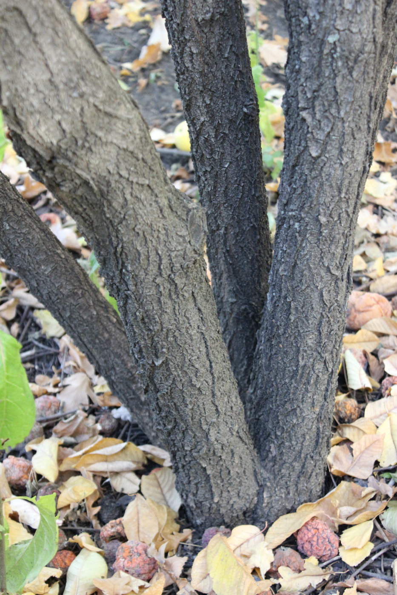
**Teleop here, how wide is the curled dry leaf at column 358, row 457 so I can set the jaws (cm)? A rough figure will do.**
4 cm

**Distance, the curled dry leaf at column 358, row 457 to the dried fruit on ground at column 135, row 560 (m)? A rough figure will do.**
0.24 m

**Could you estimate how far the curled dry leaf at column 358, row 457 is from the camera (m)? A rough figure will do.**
0.67 m

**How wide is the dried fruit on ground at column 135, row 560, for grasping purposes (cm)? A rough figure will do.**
4 cm

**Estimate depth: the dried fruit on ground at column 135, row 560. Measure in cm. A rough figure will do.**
60 cm

